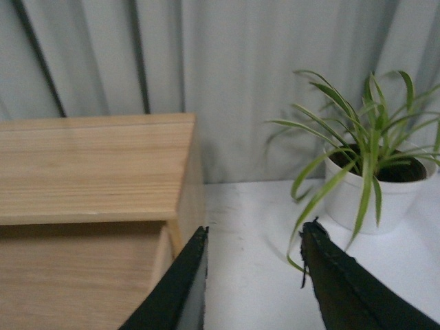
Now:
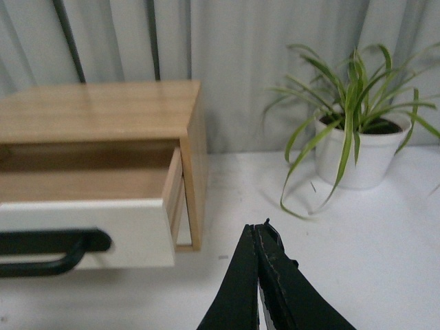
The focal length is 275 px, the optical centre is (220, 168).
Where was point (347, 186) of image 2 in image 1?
[362, 231]
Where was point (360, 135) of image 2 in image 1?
[380, 182]
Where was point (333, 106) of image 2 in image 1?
[345, 136]
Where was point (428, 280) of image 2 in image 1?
out of view
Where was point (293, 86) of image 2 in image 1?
[301, 114]
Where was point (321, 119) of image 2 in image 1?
[333, 156]
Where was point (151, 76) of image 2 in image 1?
[139, 105]
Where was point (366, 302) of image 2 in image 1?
out of view
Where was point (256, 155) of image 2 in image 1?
[258, 186]
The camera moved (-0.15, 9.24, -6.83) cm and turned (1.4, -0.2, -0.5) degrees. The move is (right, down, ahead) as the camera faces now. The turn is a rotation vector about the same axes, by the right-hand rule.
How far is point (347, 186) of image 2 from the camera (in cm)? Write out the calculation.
In image 1: (362, 231)
Lens distortion: small
Without the rotation = (362, 231) rotated by (-1.4, 0.2, 0.5) degrees = (363, 239)
Shift in y = 239 - 186 = 53 px
Pixels from centre = 239 - 168 = 71 px
Depth = (focal length * move down - pixels from centre * move ahead) / shift = (275 * 9.24 - 71 * (-6.83)) / 53 = (2541 - (-484.93)) / 53 = 3025.93 / 53 = 57.1 cm
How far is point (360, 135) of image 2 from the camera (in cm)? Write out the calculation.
In image 1: (380, 182)
Lens distortion: small
Without the rotation = (380, 182) rotated by (-1.4, 0.2, 0.5) degrees = (381, 190)
Shift in y = 190 - 135 = 55 px
Pixels from centre = 190 - 168 = 22 px
Depth = (focal length * move down - pixels from centre * move ahead) / shift = (275 * 9.24 - 22 * (-6.83)) / 55 = (2541 - (-150.26)) / 55 = 2691.26 / 55 = 48.9 cm
